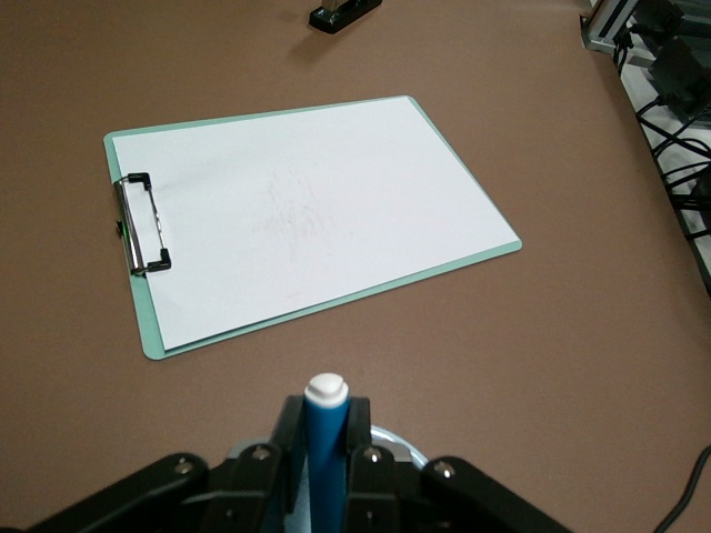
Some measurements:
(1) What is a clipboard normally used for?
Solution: It holds paper in place and gives a firm surface to write on.
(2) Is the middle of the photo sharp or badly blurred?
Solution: Fairly sharp
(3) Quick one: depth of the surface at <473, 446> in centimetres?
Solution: 27.1 centimetres
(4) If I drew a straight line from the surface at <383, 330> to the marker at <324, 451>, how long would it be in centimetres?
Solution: 16.5 centimetres
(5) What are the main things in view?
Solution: Clipboard with paper, blue marker, black gripper, black cables, brown tabletop
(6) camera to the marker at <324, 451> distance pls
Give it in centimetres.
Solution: 14.7 centimetres
